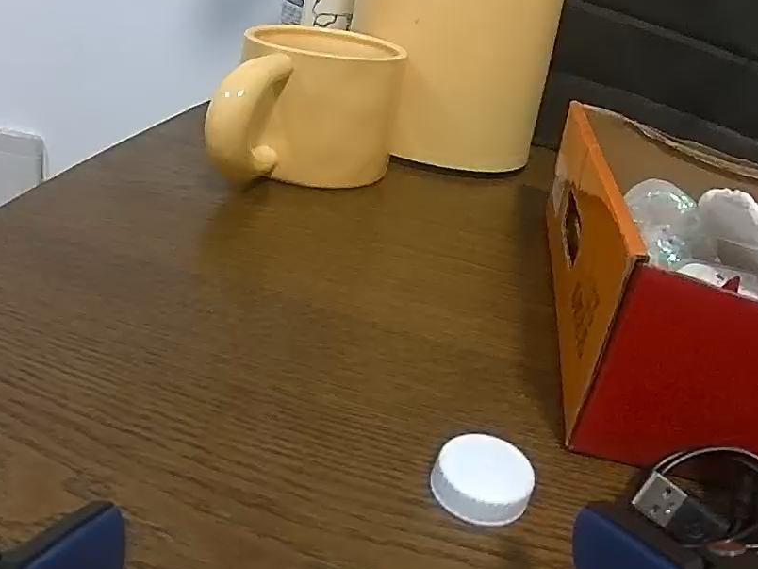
Estimate the white lid at (480, 477)'s real width, not how big it looks in the image.

The span of the white lid at (480, 477) from edge to edge is 29 millimeters.

the depth at the red cardboard box at (668, 362)?

The red cardboard box at (668, 362) sits 198 millimeters from the camera.

Looking at this photo, what's the depth of the yellow mug at (307, 107)?

The z-distance from the camera to the yellow mug at (307, 107) is 362 millimeters.

